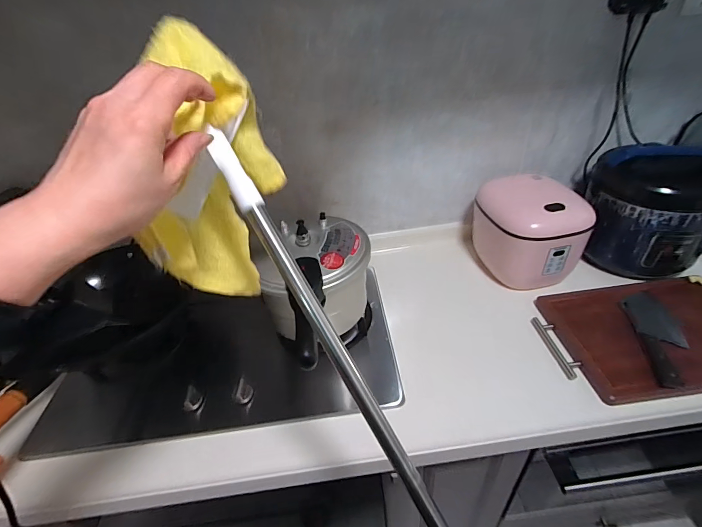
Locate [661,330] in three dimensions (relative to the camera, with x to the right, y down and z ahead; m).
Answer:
(0.675, 0.146, 0.789)

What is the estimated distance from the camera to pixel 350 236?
0.689 m

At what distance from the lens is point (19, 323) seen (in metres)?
0.209

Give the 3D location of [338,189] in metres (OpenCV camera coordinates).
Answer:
(-0.031, -0.189, 0.929)

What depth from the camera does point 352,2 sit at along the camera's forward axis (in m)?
0.693

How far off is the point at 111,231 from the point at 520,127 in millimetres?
927

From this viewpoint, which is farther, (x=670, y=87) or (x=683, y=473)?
(x=683, y=473)

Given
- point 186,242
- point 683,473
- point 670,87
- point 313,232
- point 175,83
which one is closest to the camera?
point 175,83

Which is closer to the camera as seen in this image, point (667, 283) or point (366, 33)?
point (366, 33)

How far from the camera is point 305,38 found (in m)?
0.739

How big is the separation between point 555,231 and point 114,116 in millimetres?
791

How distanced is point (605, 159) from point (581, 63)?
22.0 cm

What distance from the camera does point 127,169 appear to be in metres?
0.212

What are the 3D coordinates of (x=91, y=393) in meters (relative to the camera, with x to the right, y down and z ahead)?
(-0.574, 0.287, 0.803)

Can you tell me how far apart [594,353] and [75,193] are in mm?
816

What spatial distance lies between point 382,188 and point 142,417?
799 millimetres

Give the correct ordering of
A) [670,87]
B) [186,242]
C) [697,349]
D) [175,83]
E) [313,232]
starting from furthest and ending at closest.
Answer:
1. [670,87]
2. [697,349]
3. [313,232]
4. [186,242]
5. [175,83]

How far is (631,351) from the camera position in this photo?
2.234 feet

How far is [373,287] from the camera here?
0.899 metres

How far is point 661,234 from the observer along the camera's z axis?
0.750 meters

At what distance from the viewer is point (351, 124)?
2.756ft

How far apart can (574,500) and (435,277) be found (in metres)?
0.888

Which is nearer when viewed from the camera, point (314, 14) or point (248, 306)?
point (314, 14)
